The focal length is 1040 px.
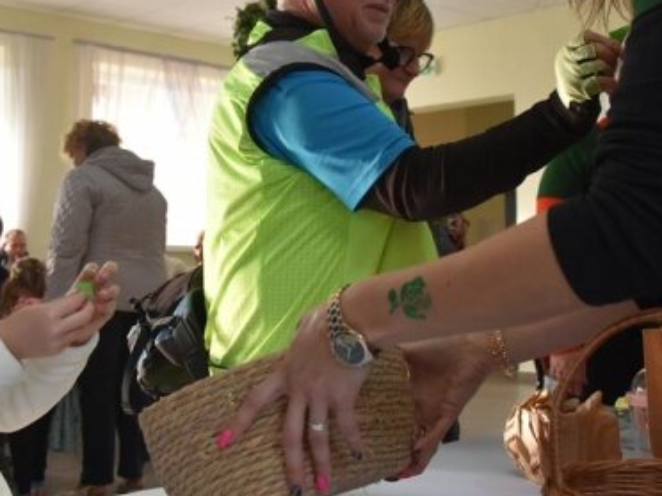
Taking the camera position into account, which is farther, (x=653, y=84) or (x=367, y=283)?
(x=367, y=283)

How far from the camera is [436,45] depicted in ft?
32.1

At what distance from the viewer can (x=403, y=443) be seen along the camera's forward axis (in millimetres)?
1135

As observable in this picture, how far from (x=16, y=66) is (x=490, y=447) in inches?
304

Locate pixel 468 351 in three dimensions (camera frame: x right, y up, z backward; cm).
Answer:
(16, -12, -123)

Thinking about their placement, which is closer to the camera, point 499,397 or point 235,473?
point 235,473

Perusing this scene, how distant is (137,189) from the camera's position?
14.6 feet

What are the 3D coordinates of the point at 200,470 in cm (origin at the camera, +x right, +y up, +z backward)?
(-13, -22, -103)

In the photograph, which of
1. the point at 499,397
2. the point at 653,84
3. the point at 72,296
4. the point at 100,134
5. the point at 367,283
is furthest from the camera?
the point at 499,397

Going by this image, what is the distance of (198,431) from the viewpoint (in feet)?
3.35

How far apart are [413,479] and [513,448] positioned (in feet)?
0.47

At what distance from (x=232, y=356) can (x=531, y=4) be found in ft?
25.2

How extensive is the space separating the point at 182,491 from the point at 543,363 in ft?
6.17

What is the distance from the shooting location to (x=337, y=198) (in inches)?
61.3

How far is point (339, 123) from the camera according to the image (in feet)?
4.79

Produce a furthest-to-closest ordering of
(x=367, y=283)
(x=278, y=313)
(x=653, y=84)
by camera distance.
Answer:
(x=278, y=313), (x=367, y=283), (x=653, y=84)

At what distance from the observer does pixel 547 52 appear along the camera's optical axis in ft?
29.2

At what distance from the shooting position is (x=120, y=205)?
438 cm

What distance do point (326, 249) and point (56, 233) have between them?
3066mm

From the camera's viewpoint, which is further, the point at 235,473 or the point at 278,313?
the point at 278,313

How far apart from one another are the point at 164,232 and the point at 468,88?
17.9ft

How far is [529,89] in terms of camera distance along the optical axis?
9.05m

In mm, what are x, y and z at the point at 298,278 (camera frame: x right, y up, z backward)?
(-49, -44, -1542)
